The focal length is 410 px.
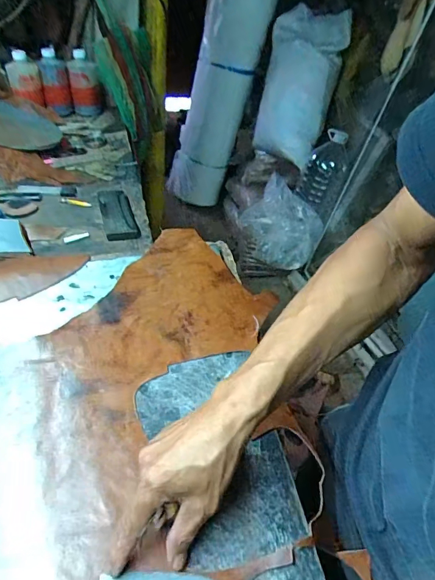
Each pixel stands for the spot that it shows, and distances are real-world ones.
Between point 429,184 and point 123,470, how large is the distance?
372 millimetres

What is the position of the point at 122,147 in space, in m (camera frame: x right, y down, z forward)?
(-0.226, -0.342, 0.978)

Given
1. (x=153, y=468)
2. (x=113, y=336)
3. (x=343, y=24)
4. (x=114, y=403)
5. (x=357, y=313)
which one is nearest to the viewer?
(x=153, y=468)

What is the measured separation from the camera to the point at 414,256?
1.198 ft

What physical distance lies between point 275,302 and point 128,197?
38.9 cm

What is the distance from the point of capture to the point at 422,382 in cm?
28.7

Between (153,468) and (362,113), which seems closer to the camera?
(153,468)

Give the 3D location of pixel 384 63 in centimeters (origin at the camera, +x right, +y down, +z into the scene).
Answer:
(63.8, -86.6, 156.6)

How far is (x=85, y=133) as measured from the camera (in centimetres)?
103.0

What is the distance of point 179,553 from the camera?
0.337 meters

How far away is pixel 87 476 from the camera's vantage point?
0.393m

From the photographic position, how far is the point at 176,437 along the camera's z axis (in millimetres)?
346

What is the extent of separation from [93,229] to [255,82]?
1.810 m

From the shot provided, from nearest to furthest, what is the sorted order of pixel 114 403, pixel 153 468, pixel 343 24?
pixel 153 468, pixel 114 403, pixel 343 24

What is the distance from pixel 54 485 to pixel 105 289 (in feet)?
0.865

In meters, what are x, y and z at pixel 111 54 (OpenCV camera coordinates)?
(-0.258, -0.573, 0.995)

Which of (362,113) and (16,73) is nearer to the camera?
(16,73)

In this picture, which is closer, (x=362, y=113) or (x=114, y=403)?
(x=114, y=403)

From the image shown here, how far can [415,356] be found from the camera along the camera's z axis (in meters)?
0.306

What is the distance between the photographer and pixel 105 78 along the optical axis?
1.032 m

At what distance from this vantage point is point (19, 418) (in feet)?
1.422

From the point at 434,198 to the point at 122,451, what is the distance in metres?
0.365

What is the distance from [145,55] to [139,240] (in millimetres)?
849
